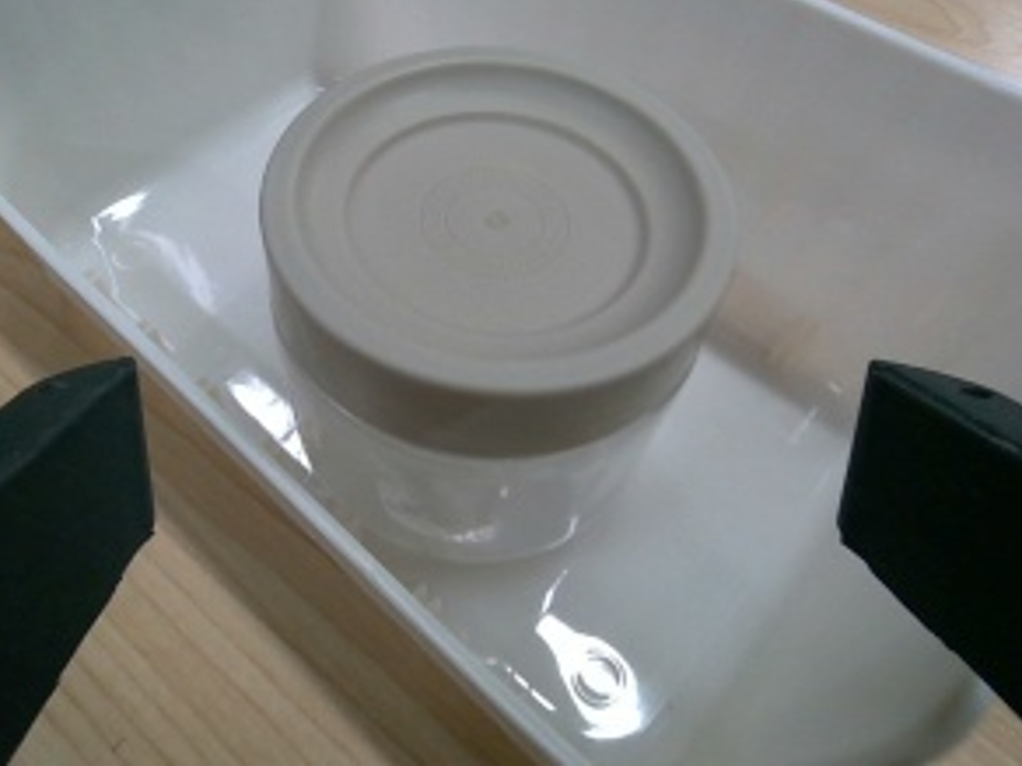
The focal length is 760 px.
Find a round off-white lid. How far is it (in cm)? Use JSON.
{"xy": [502, 215], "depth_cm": 13.1}
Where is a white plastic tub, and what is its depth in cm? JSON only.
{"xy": [691, 641], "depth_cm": 17.2}
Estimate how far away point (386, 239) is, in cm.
12.6
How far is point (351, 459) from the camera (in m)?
0.144
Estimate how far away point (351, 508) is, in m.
0.179
